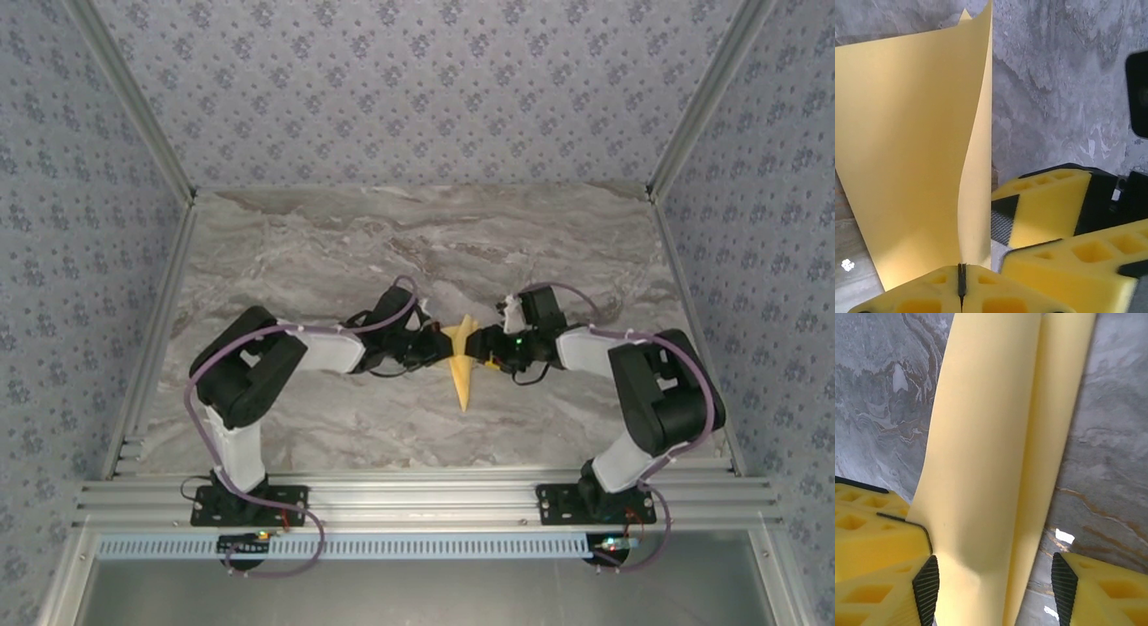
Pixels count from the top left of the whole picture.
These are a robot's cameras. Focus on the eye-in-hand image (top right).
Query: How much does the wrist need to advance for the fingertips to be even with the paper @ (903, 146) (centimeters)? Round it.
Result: 3 centimeters
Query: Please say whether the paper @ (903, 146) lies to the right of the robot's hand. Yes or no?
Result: no
